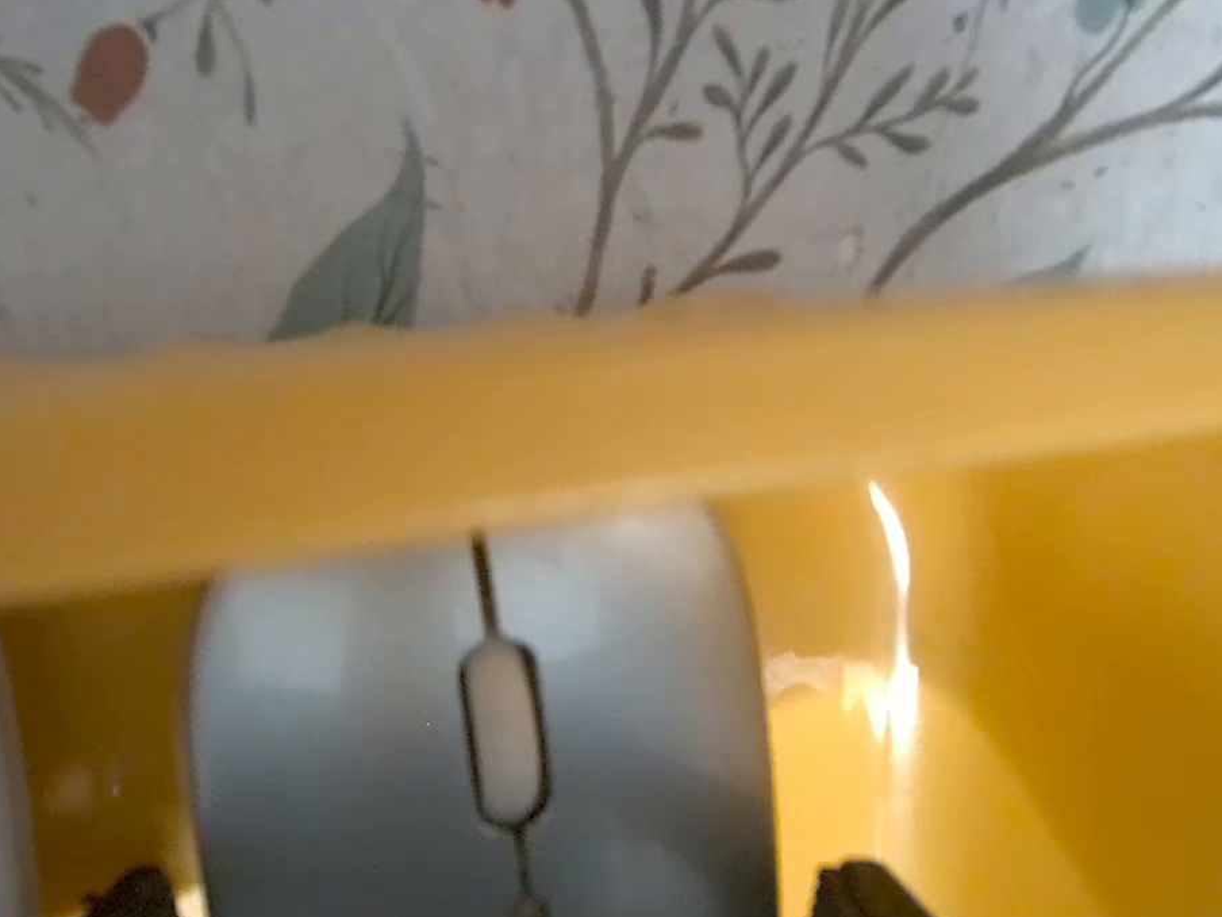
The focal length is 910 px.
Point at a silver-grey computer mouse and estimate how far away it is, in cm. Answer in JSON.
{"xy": [457, 850], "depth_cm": 7.7}
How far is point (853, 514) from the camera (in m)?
0.10
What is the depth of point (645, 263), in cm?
9.8
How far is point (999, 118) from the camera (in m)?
0.10
